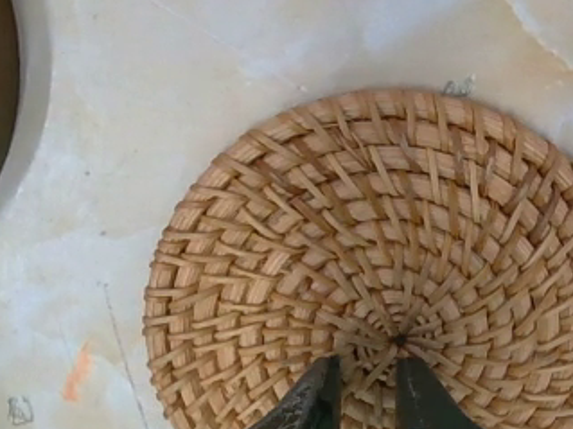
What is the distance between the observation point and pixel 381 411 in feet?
0.493

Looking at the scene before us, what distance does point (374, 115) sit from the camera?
0.446ft

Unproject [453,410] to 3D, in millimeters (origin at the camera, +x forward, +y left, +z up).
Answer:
(104, -25, -30)

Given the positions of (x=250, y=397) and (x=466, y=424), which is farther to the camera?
(x=250, y=397)

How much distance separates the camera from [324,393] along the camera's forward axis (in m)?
0.117

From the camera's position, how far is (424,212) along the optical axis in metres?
0.138

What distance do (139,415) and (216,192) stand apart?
58mm

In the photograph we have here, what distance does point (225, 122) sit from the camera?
146 millimetres

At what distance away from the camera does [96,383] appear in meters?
0.164

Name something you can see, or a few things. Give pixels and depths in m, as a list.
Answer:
- woven coaster (396, 306): 0.144 m

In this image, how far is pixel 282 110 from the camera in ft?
0.471

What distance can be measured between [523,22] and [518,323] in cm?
6.0

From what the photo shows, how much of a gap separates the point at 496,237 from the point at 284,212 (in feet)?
0.140

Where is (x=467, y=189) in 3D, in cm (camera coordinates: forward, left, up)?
(13.6, -3.6, 0.5)

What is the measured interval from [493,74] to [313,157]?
3.9 cm

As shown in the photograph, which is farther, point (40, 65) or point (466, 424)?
point (40, 65)

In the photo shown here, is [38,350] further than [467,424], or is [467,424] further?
[38,350]

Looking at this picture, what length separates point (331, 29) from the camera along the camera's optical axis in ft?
0.455
